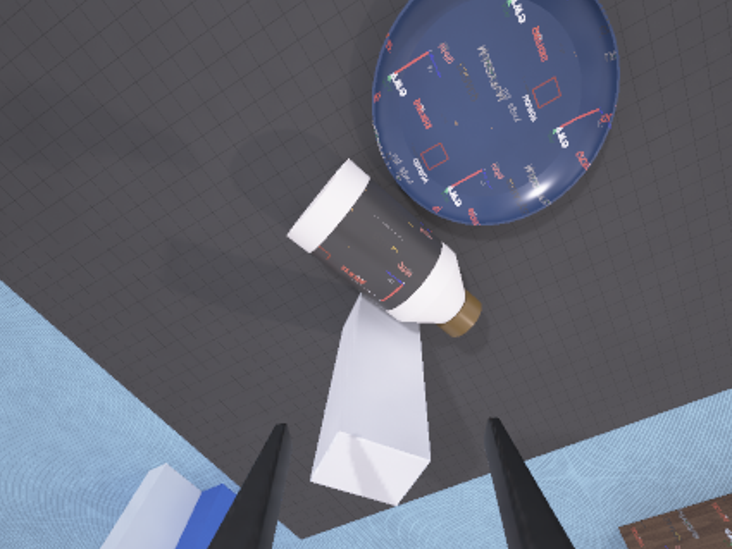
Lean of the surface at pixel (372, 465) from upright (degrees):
90
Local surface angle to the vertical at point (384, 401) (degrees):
0
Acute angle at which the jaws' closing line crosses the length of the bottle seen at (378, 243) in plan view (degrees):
42
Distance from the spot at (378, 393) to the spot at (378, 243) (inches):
3.0
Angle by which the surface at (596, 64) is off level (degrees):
36
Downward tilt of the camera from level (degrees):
64
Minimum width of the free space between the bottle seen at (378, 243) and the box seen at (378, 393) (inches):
0.3
